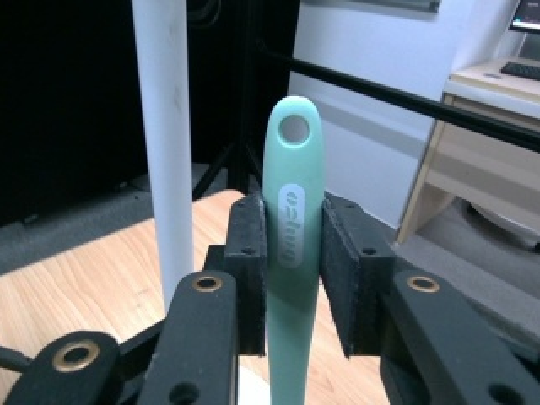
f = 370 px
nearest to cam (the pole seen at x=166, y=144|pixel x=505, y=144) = the pole seen at x=166, y=144
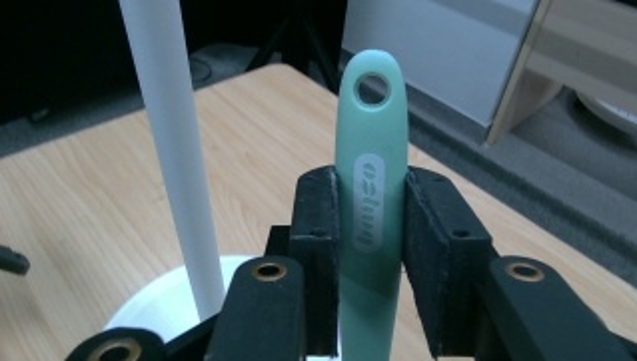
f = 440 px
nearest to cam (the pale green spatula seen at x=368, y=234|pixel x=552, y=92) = the pale green spatula seen at x=368, y=234
